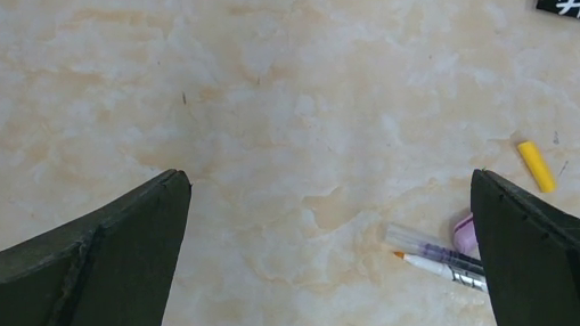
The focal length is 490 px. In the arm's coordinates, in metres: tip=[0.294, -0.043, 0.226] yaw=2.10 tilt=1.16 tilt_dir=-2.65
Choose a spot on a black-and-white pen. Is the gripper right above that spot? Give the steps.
Black-and-white pen: pixel (442, 268)
Where the gripper would land: (302, 232)
Offset right in the image ≈ 0.099 m
Offset up in the image ≈ -0.024 m
Image right, in the arm's axes = (cos(yaw), sin(yaw)) = (cos(2.10), sin(2.10)) = (-0.505, 0.863)
Image up, in the arm's axes = (-sin(yaw), cos(yaw)) = (-0.863, -0.505)
Move = offset right × image right + offset up × image up = 0.099 × (-0.505, 0.863) + (-0.024) × (-0.863, -0.505) = (-0.029, 0.098) m
Goal = tip + move = (0.294, -0.043) + (-0.029, 0.098) = (0.265, 0.055) m
Length of the move = √((-0.029)² + 0.098²) = 0.102 m
Lined up (within 0.02 m)? 0.102 ≥ 0.02, so no
